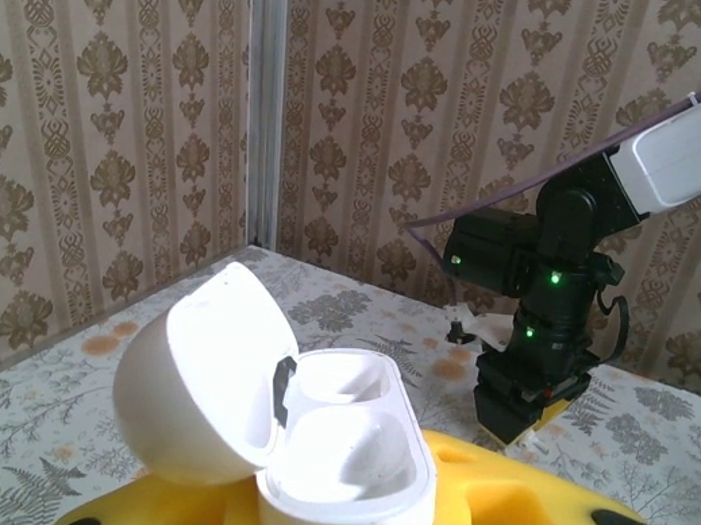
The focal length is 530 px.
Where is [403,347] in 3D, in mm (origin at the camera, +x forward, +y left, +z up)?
(664, -66, -107)

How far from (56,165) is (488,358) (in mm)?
505

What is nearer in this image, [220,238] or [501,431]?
[501,431]

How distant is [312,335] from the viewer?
0.665 meters

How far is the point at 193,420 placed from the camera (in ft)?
0.166

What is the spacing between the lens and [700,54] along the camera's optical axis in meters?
0.579

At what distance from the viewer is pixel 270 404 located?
70 millimetres

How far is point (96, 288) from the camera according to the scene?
673mm

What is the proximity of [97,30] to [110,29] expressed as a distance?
0.016 metres

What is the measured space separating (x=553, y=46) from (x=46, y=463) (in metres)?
0.699

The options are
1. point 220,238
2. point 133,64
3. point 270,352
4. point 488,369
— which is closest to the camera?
point 270,352

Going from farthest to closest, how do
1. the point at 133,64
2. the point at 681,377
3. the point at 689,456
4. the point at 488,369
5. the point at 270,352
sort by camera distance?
the point at 681,377, the point at 133,64, the point at 689,456, the point at 488,369, the point at 270,352

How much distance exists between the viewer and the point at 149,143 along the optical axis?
0.685 m

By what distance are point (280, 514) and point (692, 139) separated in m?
0.391

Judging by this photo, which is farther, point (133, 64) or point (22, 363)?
point (133, 64)

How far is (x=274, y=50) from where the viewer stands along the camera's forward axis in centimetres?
80.3

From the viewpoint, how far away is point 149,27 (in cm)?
63.1

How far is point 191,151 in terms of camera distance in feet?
2.486

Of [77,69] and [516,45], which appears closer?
[77,69]

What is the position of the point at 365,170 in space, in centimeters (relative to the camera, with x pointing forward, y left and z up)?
(81.8, -2.2, 14.2)

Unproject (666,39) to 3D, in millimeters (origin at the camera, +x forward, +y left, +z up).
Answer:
(588, -349, 247)

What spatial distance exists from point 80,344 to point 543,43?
2.162 feet

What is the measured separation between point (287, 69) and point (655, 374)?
2.268 feet
